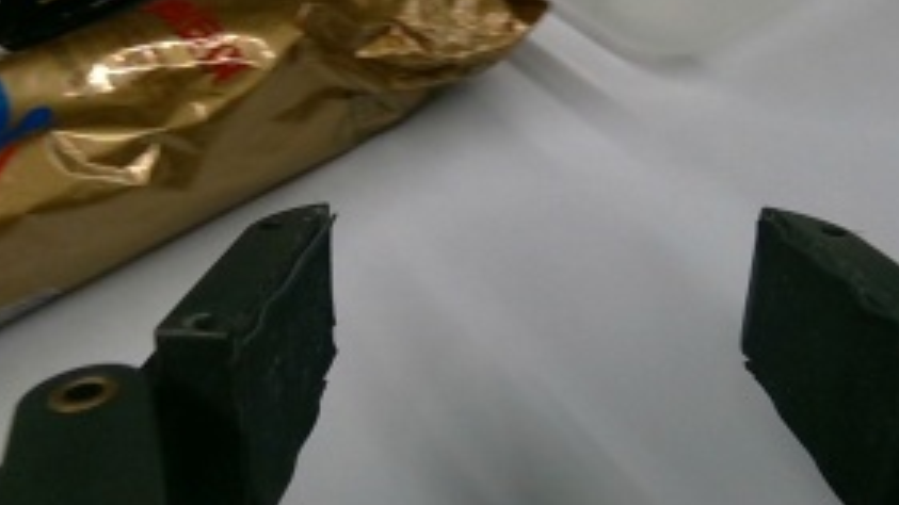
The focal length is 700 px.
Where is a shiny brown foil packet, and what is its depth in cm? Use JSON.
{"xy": [1, 183], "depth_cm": 13.4}
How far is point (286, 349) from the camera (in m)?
0.08
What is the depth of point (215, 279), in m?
0.08
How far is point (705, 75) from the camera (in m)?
0.21
